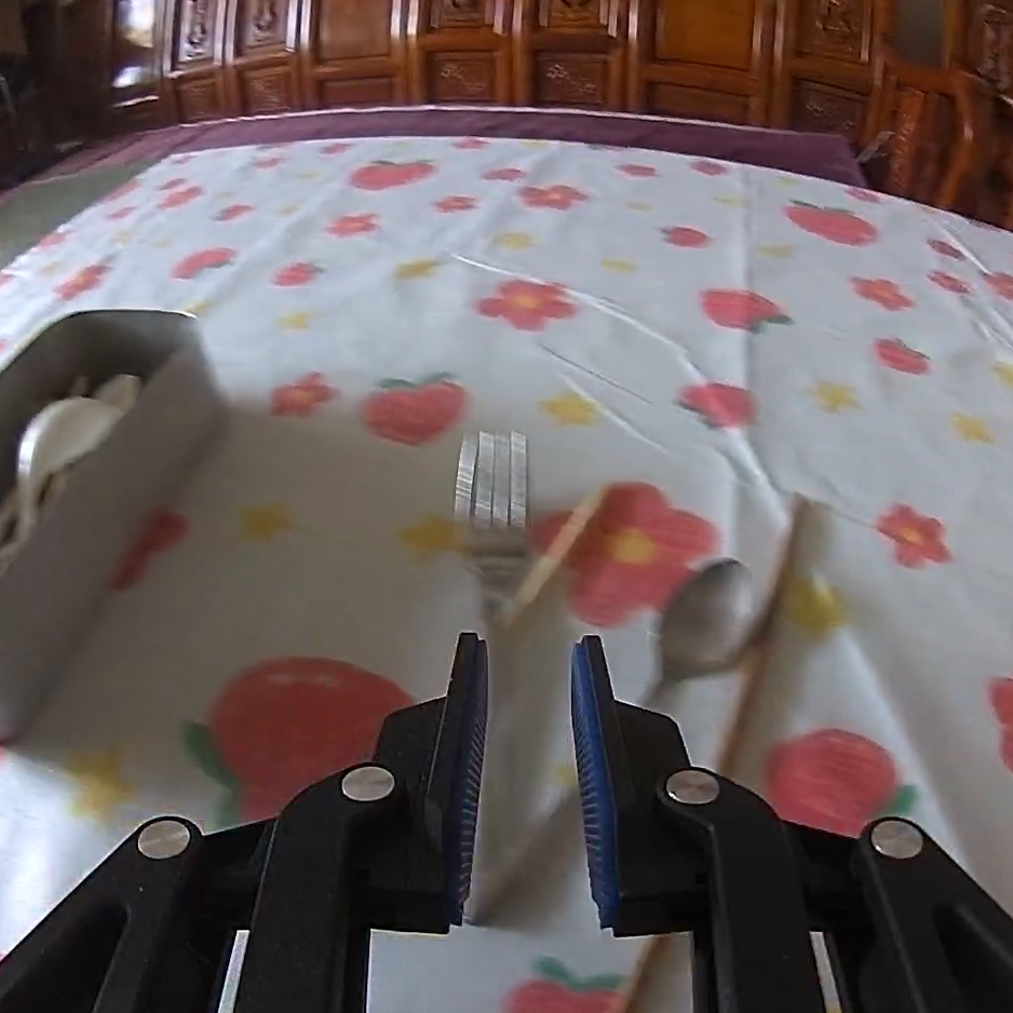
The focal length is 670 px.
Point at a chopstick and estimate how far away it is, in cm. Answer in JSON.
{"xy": [757, 654], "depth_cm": 21.4}
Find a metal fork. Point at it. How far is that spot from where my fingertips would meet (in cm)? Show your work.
Where the fingertips would meet: at (533, 678), depth ≈ 12.9 cm
Metal fork: at (493, 460), depth ≈ 27.8 cm
Ahead = object depth - fingertip depth = 27.8 - 12.9 = 14.9 cm
Right of the fingertips ≈ -1.6 cm
Down from the fingertips ≈ -5.1 cm
Total distance = √(ahead² + right² + down²) = √(14.9² + (-1.6)² + (-5.1)²) = 15.8 cm
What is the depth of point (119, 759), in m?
0.18
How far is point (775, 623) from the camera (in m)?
0.22
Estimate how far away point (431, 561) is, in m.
0.25
